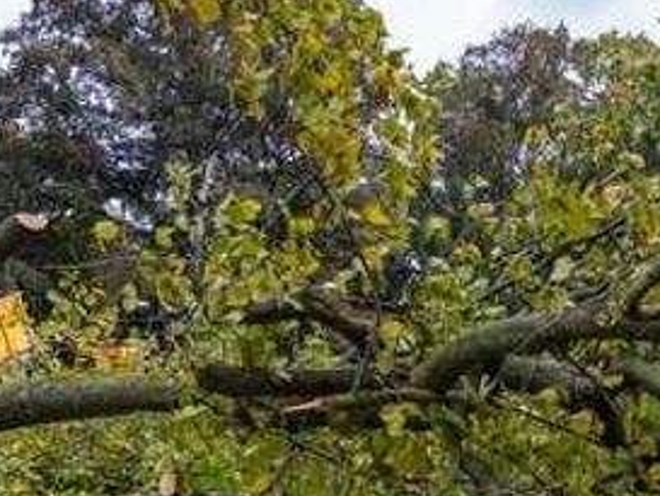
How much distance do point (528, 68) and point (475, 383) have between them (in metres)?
20.0

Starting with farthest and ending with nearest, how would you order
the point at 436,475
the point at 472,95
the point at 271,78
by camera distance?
the point at 472,95, the point at 436,475, the point at 271,78

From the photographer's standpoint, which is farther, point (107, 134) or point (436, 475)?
point (107, 134)

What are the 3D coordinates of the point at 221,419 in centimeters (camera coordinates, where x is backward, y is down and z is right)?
(-256, 42, -25)

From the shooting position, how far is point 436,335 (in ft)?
7.59

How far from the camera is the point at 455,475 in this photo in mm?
2400

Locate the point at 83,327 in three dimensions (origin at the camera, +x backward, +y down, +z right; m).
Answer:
(-5.44, 0.41, -1.22)

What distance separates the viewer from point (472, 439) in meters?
2.24

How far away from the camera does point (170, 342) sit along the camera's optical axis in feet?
10.0

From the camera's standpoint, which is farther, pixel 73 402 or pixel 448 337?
pixel 73 402

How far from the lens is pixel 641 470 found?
2.01 meters

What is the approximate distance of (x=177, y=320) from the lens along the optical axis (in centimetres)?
278

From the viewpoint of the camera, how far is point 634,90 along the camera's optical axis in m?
3.65

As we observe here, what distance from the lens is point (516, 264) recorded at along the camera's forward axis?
263 cm

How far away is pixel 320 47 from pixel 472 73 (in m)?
20.2

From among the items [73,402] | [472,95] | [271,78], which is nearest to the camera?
[271,78]

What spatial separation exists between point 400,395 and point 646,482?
1.87 ft

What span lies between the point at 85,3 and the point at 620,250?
69.5 ft

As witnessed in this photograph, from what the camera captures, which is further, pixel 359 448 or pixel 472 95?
pixel 472 95

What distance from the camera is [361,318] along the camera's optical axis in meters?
2.37

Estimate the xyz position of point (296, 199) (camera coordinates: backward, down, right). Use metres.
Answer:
(-2.69, -0.12, -0.07)

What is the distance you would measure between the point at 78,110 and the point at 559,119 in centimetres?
1993

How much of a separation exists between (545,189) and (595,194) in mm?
349
